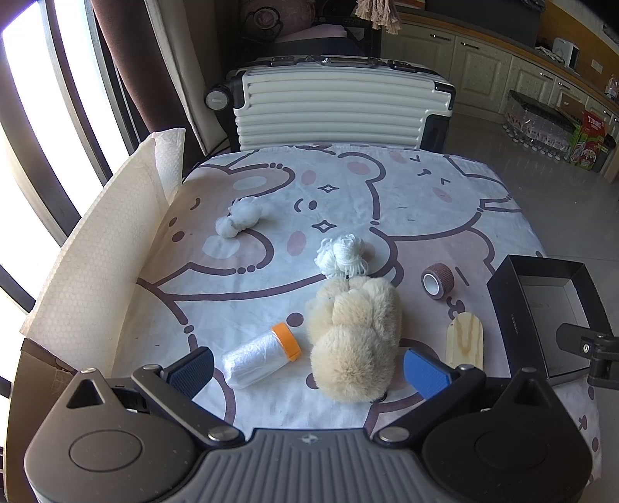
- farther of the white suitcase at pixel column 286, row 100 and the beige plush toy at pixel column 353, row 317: white suitcase
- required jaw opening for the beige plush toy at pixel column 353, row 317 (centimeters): 9.3
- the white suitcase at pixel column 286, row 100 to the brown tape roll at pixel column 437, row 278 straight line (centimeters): 45.4
